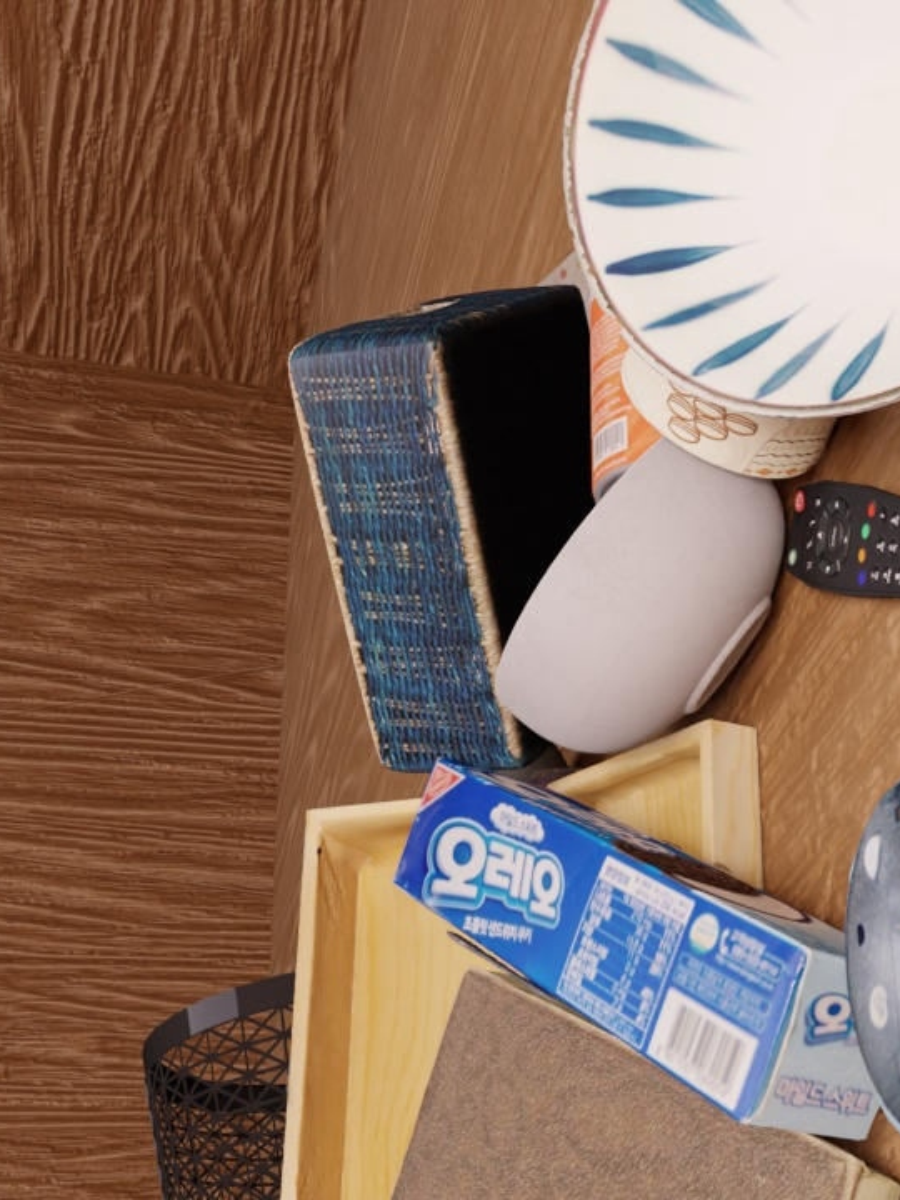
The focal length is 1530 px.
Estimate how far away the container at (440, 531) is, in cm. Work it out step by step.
Opposite edges: (430, 304), (516, 768)
Physical size ≈ 20.6 cm
Size in pixels = √((516 − 430)² + (768 − 304)²) = 472 px
Distance from the camera = focal length × physical size / size in pixels = 1530 × 20.6 / 472 = 66.8 cm
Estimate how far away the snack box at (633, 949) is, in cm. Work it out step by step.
Opposite edges: (400, 854), (876, 1103)
Physical size ≈ 18.7 cm
Size in pixels = √((876 − 400)² + (1103 − 854)²) = 537 px
Distance from the camera = focal length × physical size / size in pixels = 1530 × 18.7 / 537 = 53.3 cm
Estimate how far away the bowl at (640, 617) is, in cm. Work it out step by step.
Opposite edges: (735, 474), (554, 745)
Physical size ≈ 12.5 cm
Size in pixels = √((735 − 554)² + (745 − 474)²) = 326 px
Distance from the camera = focal length × physical size / size in pixels = 1530 × 12.5 / 326 = 58.7 cm
